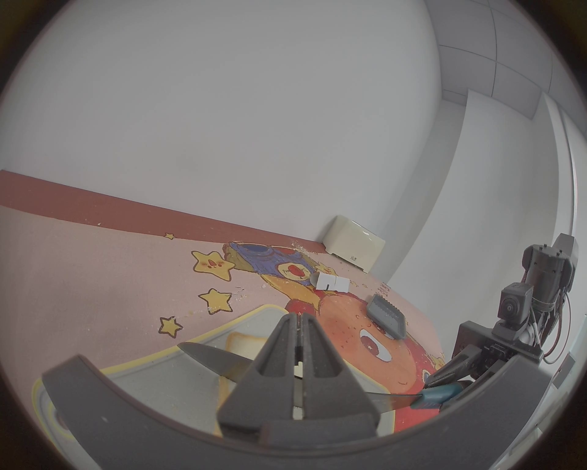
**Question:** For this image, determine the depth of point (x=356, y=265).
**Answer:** 0.645 metres

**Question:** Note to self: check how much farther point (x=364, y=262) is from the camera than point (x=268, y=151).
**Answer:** 0.291 metres

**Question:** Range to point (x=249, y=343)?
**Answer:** 0.133 metres

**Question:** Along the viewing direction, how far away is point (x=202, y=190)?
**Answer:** 0.295 metres

